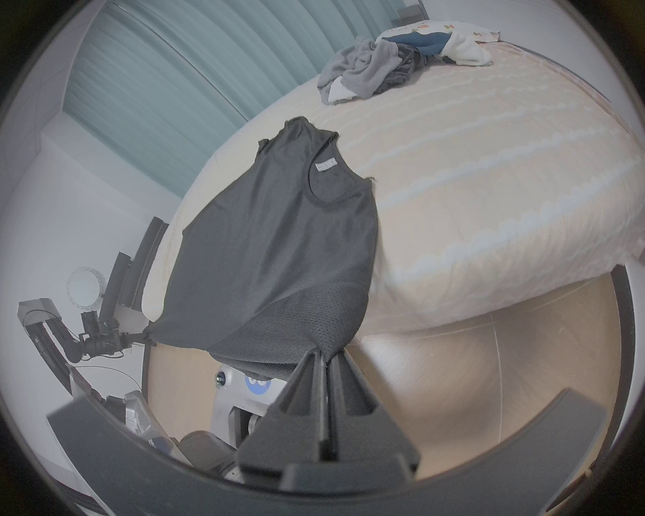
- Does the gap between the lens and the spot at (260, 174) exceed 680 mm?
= Nope.
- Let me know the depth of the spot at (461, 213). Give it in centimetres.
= 12.6
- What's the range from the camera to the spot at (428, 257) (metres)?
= 0.134
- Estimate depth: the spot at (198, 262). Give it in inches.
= 14.3
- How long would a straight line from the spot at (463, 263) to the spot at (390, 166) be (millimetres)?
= 139
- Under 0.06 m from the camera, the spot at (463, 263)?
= Nope.
